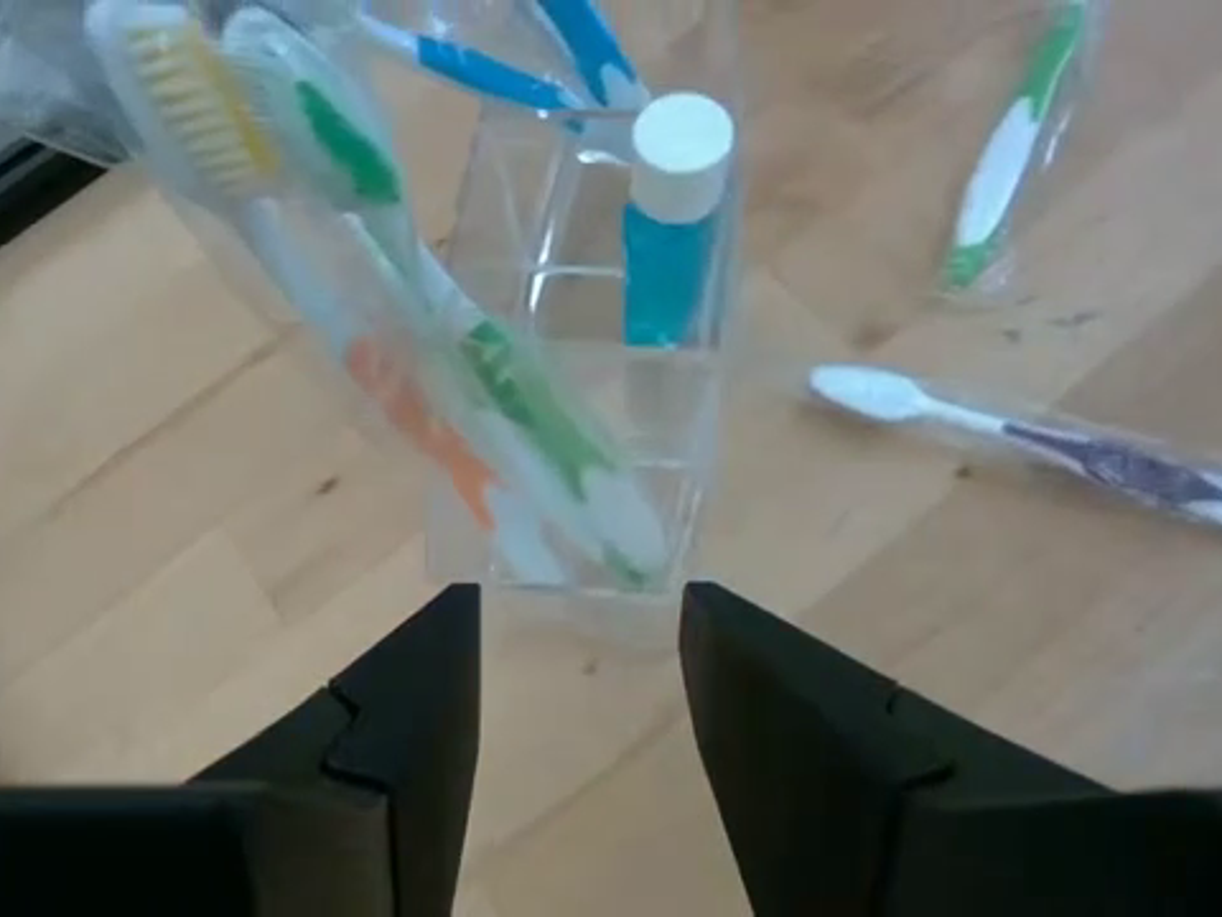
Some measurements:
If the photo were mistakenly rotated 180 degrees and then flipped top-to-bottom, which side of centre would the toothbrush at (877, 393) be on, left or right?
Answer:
left
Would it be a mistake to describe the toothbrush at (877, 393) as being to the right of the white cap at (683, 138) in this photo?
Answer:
no
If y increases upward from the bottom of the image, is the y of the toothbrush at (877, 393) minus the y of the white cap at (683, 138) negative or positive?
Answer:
negative
